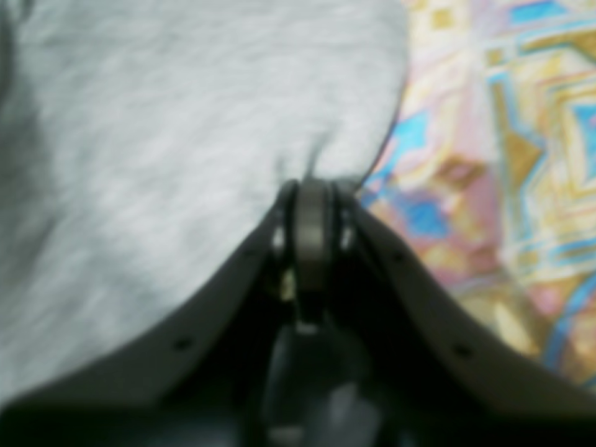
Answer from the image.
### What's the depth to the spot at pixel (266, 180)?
12.0 centimetres.

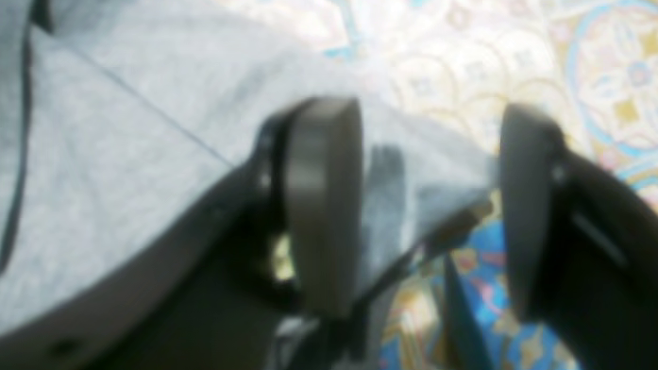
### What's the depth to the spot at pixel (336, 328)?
21.8 centimetres.

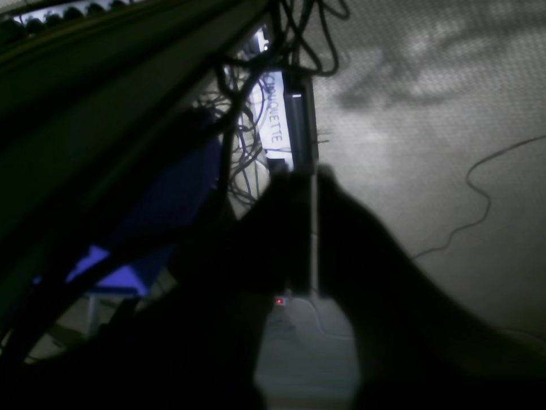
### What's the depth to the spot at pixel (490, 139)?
63.2 centimetres.

